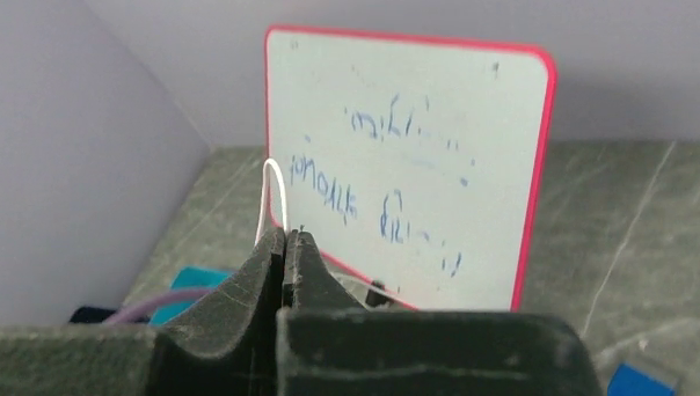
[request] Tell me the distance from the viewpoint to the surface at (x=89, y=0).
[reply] approximately 31.4 inches
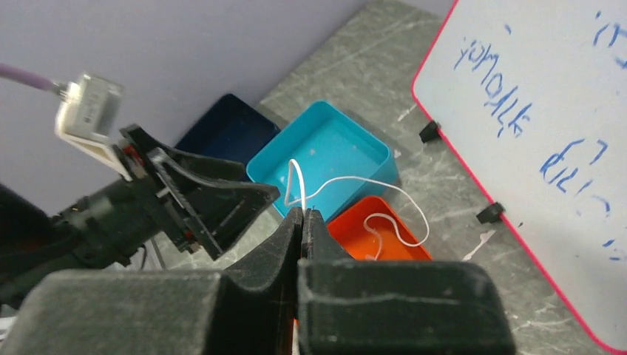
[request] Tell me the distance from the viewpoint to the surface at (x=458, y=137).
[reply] approximately 17.4 inches
